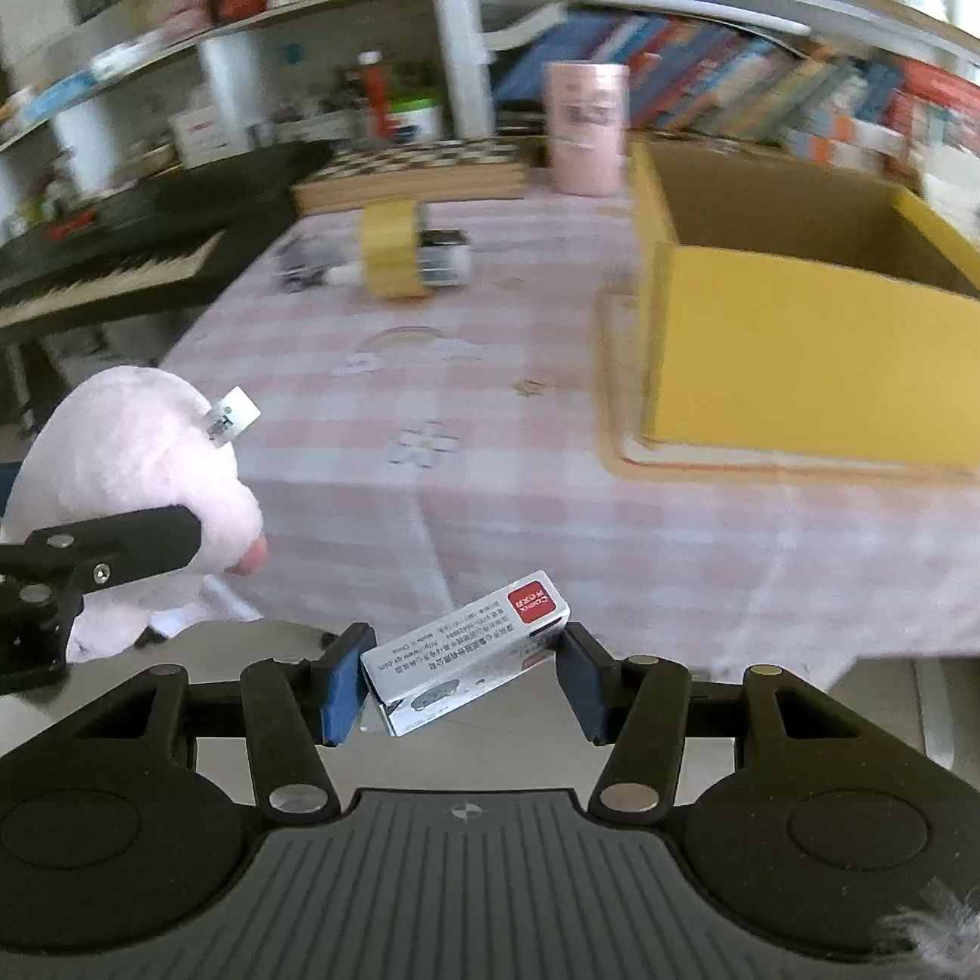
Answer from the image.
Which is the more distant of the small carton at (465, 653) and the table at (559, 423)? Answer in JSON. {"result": "table"}
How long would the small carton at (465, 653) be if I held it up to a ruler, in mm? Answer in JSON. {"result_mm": 50}
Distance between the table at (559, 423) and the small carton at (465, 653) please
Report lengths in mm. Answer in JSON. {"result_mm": 218}
